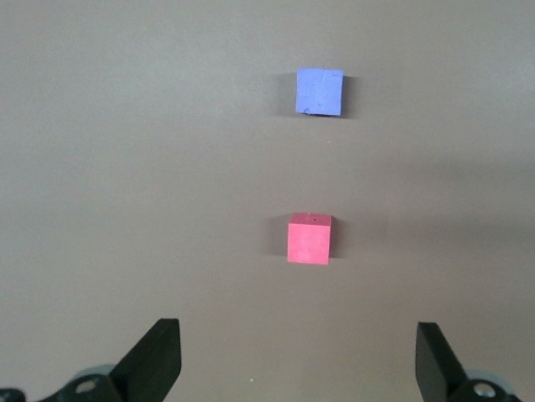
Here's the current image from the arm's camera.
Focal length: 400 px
> Which way is the purple-blue block seen at (319, 85) from the fingertips, left or right, and how far? I need it in cm. Answer in JSON. Positive means right.
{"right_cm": 0.3}
> Tell the distance of the fingers tips to the red-pink block seen at (307, 227). I need it in cm. Answer in JSON.
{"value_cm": 41.1}
> How far should the fingers shift up or down, in the wrist frame, to be in line with the purple-blue block seen at (319, 85)? I need it in cm. Answer in JSON. Positive means down.
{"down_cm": -17.2}
> In gripper-forward terms, how far away is the purple-blue block seen at (319, 85) from the tips? I need it in cm. Answer in JSON.
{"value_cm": 38.7}
